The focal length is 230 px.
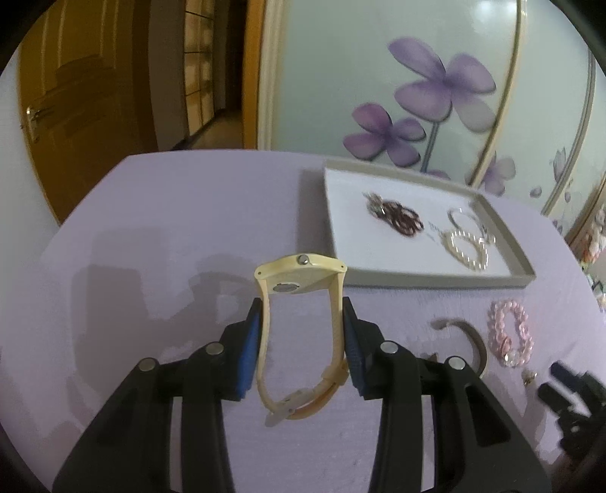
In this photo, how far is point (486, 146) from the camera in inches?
23.99

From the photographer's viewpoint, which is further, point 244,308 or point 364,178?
point 364,178

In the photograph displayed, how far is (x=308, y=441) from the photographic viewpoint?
10.8 centimetres

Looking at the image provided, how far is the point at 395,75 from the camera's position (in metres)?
0.496

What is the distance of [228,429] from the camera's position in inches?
4.26

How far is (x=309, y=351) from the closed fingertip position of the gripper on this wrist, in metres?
0.045

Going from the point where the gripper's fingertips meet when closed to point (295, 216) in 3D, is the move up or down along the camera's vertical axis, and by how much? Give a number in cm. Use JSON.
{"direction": "up", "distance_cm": 6.9}

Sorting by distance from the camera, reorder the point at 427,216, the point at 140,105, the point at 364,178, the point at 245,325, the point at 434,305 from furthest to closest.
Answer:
the point at 140,105 → the point at 364,178 → the point at 427,216 → the point at 434,305 → the point at 245,325

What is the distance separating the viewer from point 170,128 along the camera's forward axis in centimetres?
172.3

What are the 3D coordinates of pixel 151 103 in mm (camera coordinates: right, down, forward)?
(-1097, -1047, 1185)

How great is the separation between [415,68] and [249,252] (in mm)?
700

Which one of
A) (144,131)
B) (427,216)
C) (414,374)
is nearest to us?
(414,374)

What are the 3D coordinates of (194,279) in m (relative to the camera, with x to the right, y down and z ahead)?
(-0.093, 0.027, 0.184)

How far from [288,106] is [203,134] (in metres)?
2.450

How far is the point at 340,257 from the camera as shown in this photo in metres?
0.216

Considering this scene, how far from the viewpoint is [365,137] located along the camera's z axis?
65.5 cm

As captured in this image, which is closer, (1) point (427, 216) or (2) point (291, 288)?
(2) point (291, 288)

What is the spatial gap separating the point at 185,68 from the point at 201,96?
0.628 m

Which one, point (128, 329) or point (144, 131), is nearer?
point (128, 329)

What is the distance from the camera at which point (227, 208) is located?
0.829ft

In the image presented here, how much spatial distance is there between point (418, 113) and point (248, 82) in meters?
0.518

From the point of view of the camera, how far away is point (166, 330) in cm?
14.8

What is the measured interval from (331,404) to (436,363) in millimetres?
88

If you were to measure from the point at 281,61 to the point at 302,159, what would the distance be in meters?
0.393

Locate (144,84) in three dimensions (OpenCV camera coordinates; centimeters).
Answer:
(-107.0, -110.1, 100.0)

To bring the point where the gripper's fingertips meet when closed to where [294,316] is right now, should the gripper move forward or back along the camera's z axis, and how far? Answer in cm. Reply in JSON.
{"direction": "forward", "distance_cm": 4.2}

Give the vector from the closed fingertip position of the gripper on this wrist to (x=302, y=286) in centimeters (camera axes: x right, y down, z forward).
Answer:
(0.1, -1.5, -1.1)
